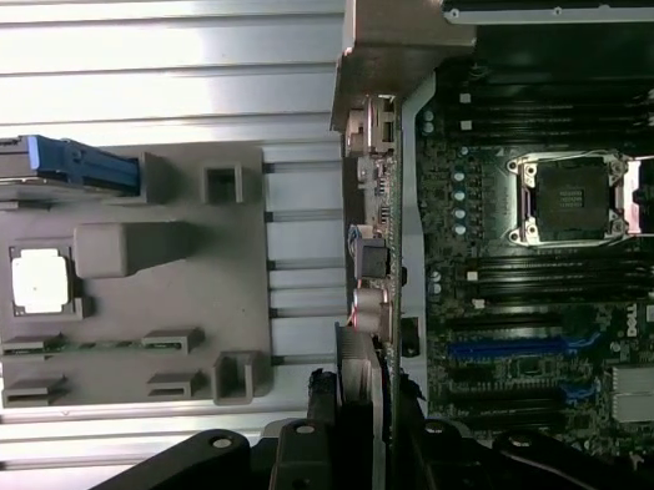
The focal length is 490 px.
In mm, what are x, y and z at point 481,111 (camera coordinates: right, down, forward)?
(119, -103, 374)

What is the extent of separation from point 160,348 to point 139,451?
4.08 inches

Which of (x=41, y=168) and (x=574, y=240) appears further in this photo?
(x=574, y=240)

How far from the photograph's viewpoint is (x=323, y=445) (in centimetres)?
9.9

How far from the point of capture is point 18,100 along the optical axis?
0.40 meters

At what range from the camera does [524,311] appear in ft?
1.26

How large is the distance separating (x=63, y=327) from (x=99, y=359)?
0.129 feet

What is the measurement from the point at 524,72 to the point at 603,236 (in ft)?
0.48

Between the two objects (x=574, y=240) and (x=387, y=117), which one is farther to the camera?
(x=574, y=240)

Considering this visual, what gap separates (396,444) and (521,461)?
31 mm

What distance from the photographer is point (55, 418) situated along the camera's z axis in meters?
0.41

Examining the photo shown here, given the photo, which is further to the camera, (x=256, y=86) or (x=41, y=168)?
(x=256, y=86)

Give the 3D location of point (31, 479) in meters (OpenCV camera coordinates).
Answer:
(-0.249, 0.198, 0.418)

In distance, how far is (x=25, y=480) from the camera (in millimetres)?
418

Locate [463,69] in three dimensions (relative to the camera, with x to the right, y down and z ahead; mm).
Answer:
(96, -123, 340)

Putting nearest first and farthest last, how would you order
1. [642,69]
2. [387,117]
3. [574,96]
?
[387,117]
[642,69]
[574,96]

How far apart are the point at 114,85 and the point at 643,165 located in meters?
0.43

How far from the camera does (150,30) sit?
1.300ft

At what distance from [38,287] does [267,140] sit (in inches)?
8.36

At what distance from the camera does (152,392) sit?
388 mm

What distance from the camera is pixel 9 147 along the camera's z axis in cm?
24.7

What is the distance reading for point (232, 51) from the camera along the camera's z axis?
1.299ft

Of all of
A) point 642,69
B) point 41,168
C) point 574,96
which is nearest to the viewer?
point 41,168
